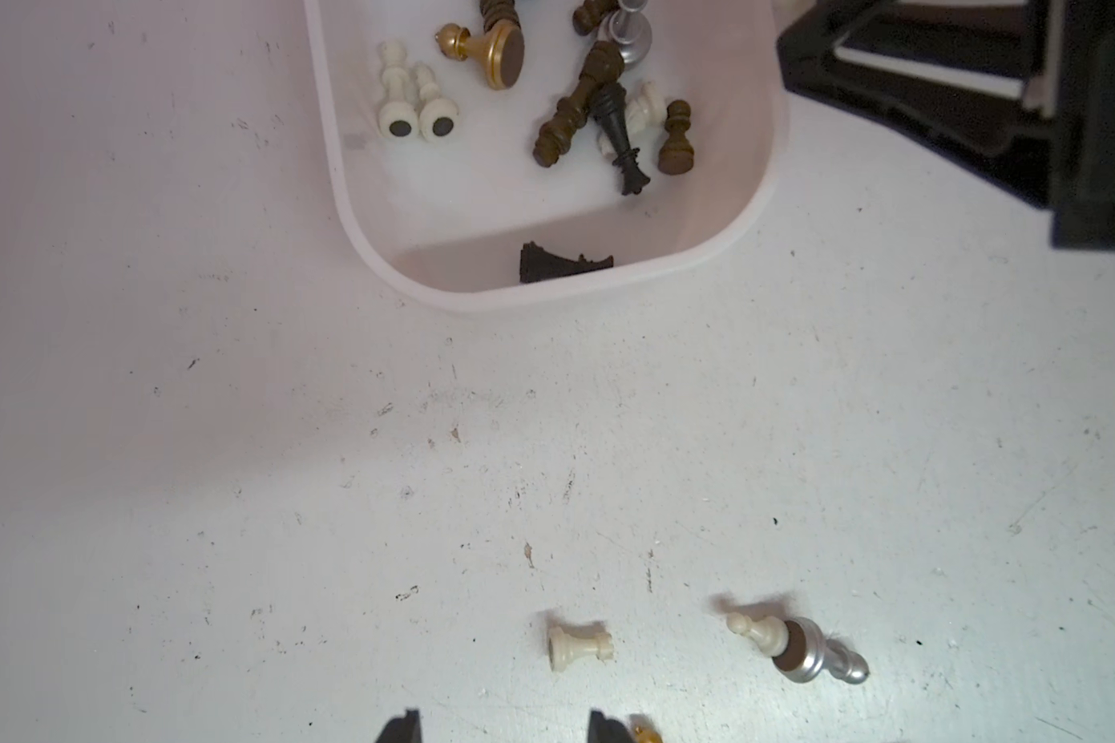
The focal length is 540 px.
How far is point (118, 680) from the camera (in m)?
0.258
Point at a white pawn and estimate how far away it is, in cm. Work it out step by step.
Pixel: (435, 118)
Opposite edges: (433, 72), (441, 138)
Apparent span = √((441 − 433)² + (138 − 72)²) = 66 px
Actual span ≈ 3.1 cm
Distance from the camera = focal length × actual span / apparent span = 540 × 3.1 / 66 = 25.4 cm
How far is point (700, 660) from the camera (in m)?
0.244
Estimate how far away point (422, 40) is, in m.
0.260
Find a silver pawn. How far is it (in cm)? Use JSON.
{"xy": [628, 30], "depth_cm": 24.3}
